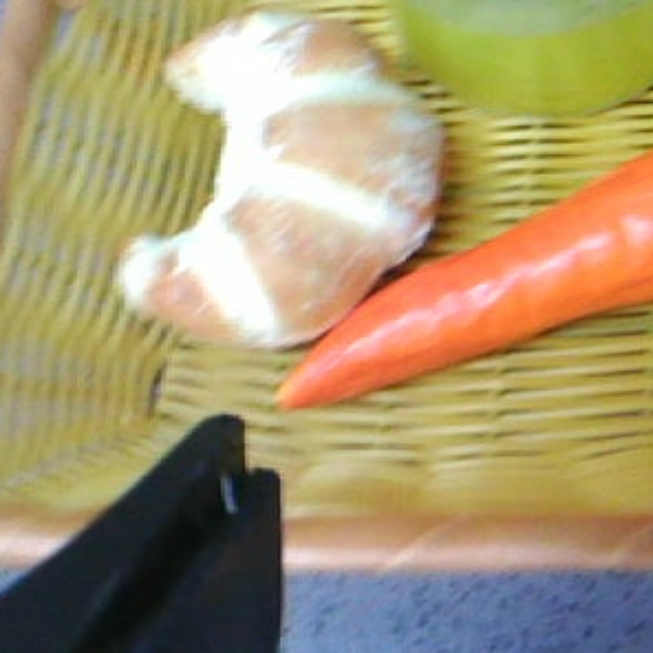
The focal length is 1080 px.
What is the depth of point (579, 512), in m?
0.24
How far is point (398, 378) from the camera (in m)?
0.29
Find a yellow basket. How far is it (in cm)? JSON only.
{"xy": [596, 444], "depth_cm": 28.9}
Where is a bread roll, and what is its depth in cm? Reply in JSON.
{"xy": [332, 153], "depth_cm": 28.2}
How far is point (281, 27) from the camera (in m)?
0.30
